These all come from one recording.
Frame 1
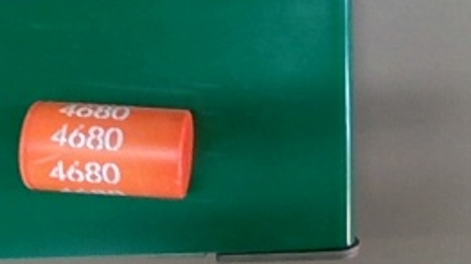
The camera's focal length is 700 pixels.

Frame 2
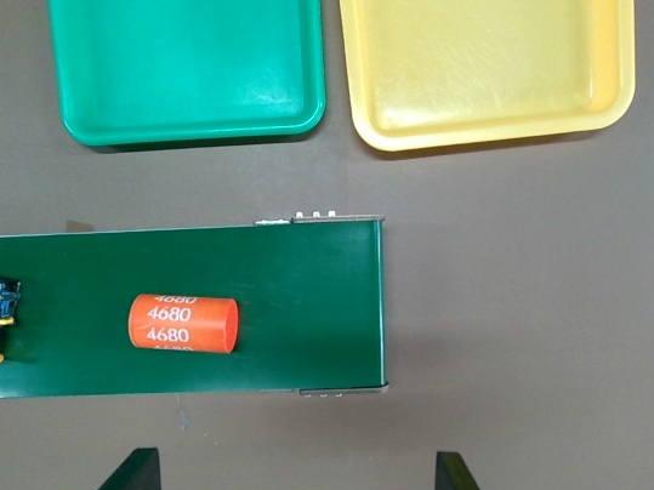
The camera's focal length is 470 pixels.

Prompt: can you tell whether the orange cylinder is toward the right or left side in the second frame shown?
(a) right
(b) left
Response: (b) left

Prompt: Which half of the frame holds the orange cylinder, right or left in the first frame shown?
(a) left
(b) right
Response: (a) left

